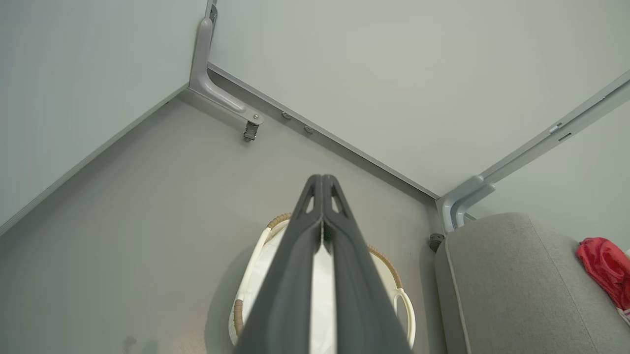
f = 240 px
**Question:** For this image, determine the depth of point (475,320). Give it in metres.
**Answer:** 0.526 m

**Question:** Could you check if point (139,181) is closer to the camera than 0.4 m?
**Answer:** no

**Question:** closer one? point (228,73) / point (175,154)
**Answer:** point (175,154)

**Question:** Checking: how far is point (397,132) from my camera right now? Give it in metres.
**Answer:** 0.779 m

